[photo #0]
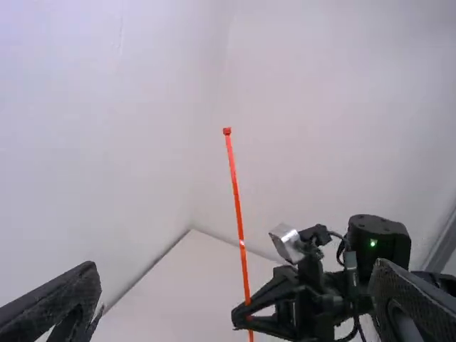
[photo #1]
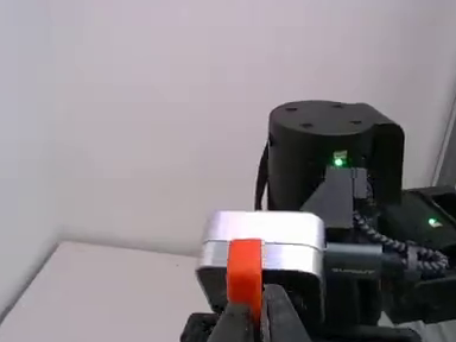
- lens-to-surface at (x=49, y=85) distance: 924mm
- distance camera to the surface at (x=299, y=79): 882mm
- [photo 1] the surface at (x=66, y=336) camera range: 809mm
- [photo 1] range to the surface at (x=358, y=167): 238mm
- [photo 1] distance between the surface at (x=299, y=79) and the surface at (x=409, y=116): 230mm
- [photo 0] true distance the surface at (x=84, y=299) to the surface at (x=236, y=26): 921mm
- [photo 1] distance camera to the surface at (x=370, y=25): 828mm
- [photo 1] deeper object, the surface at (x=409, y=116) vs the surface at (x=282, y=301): the surface at (x=409, y=116)
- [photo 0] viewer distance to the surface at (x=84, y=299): 84mm
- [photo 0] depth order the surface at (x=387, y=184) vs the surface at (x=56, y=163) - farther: the surface at (x=387, y=184)
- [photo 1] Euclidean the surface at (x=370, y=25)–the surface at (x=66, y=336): 765mm
